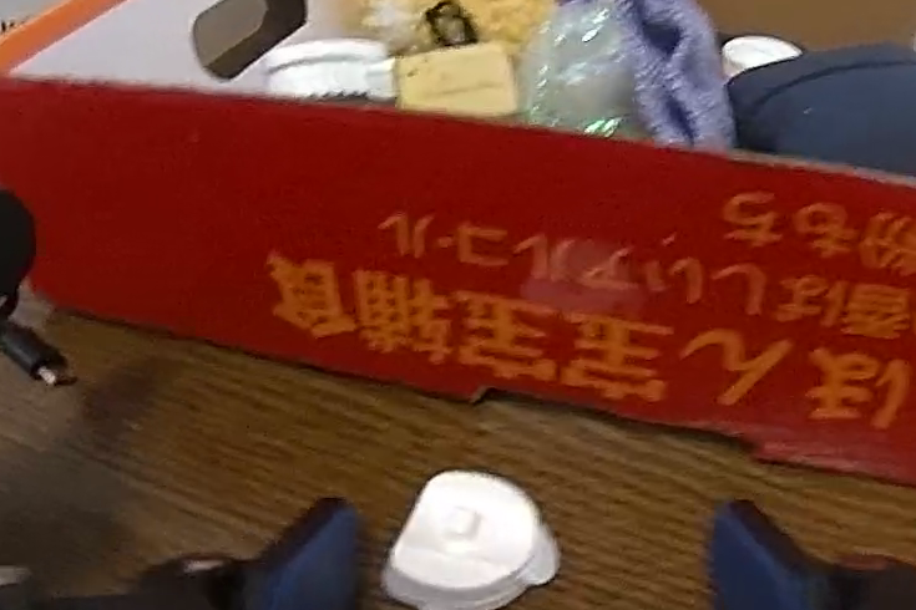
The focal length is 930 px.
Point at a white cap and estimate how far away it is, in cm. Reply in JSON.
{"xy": [475, 543], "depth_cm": 16.4}
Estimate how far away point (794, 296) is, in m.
0.16
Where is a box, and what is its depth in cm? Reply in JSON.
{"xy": [829, 319], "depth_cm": 15.7}
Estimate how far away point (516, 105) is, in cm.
24.9
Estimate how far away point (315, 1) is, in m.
0.32
